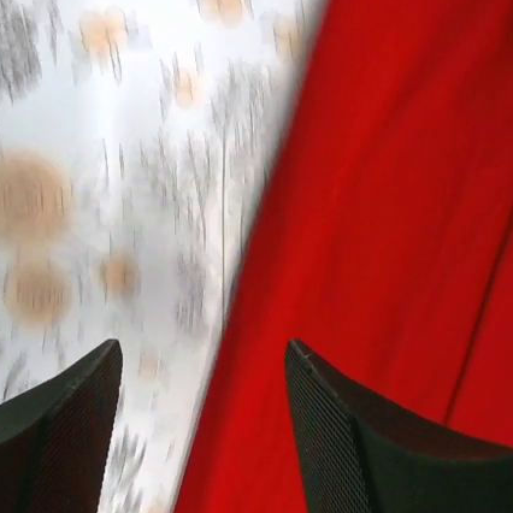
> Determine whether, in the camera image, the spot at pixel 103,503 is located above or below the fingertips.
below
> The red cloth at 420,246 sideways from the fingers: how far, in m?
0.111 right
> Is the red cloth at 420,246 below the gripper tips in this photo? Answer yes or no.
no
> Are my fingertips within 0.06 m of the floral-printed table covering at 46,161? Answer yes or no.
no
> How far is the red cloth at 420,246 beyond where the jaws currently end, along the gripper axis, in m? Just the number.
0.091
